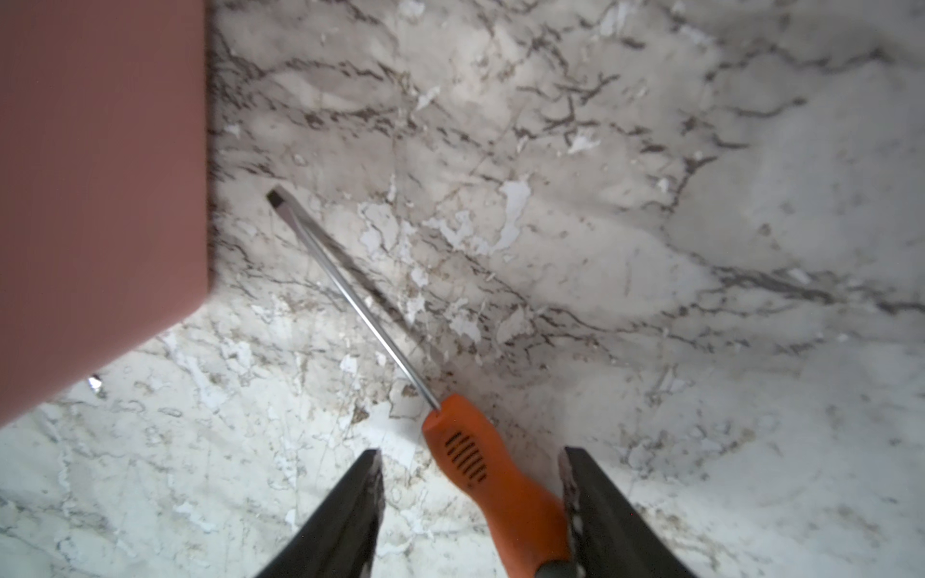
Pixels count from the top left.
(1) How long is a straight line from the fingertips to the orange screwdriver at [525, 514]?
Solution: About 19 millimetres from the orange screwdriver at [525, 514].
